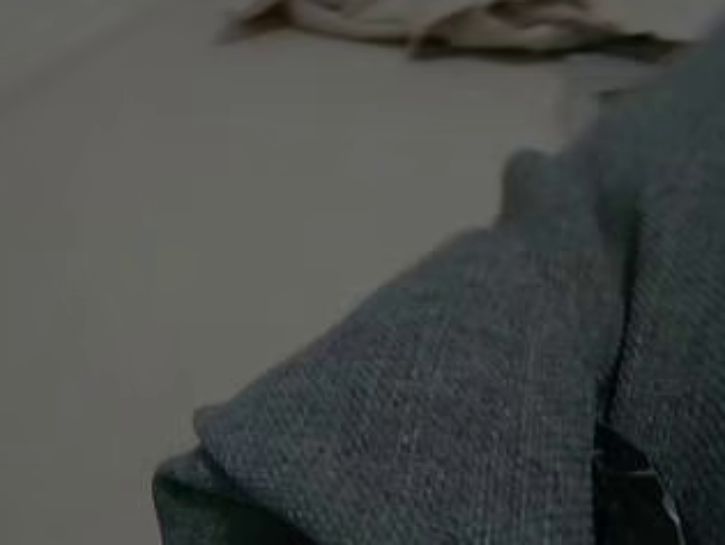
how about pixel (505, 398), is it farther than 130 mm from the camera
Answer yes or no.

no

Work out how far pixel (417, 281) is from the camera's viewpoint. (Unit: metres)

0.103 m

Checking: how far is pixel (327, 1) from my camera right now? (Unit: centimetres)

80.1 cm

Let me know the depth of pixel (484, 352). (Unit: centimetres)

8.9 cm

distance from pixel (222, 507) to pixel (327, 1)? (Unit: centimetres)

75.1 cm

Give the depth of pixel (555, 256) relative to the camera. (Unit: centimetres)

10.5 cm

